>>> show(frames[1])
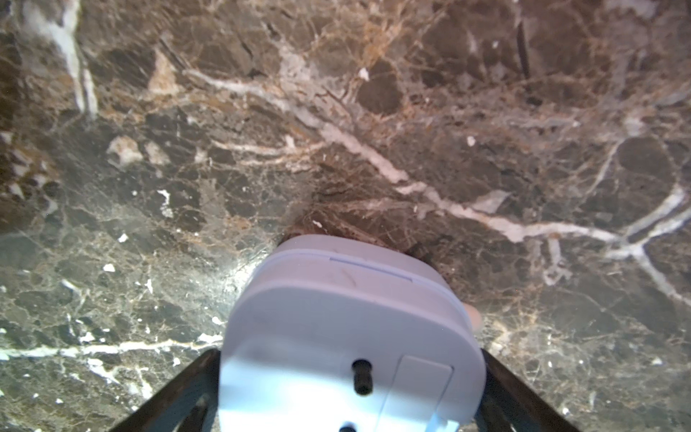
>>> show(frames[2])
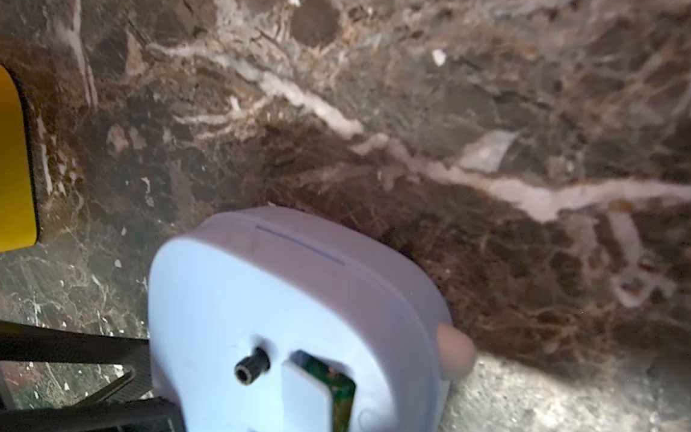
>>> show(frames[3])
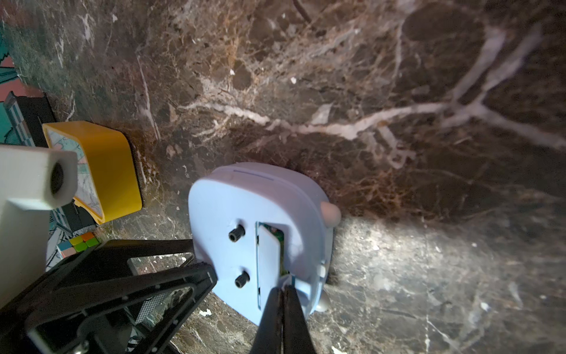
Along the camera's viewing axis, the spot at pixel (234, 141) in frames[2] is 14 centimeters out.
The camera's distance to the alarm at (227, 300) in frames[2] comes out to 10 centimeters.
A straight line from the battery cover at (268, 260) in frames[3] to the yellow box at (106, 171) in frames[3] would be 23 centimeters long.
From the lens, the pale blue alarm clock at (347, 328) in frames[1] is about 7 centimeters away.
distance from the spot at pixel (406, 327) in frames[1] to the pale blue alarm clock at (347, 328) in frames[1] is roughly 2 centimeters
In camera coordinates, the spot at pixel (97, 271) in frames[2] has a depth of 22 centimeters.
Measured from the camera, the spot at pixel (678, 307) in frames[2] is 9 centimeters away.
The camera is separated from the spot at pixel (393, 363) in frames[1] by 8 centimeters.
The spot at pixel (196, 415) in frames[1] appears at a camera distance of 8 centimeters.
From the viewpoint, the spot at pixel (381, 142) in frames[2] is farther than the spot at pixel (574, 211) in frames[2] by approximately 2 centimeters.
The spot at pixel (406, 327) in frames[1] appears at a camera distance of 7 centimeters.
